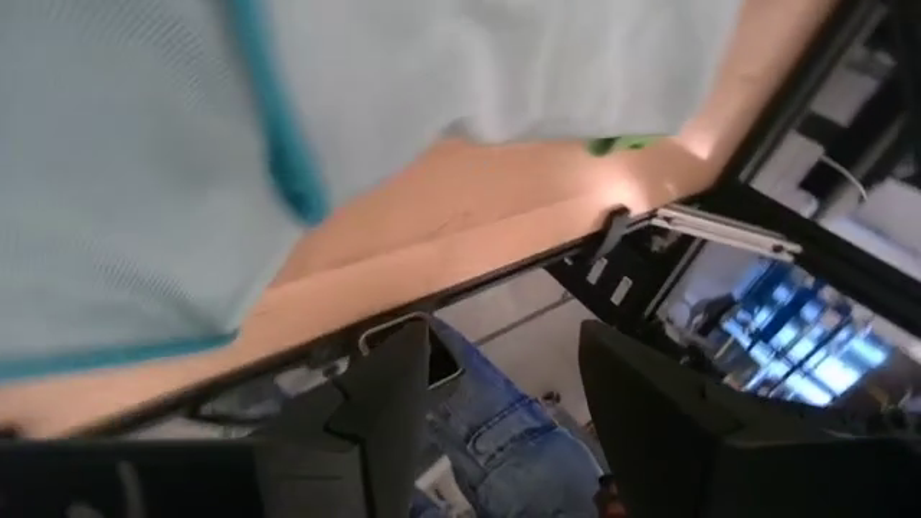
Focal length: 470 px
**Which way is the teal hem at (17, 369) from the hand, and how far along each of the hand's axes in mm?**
left: 135 mm, down: 17 mm and forward: 15 mm

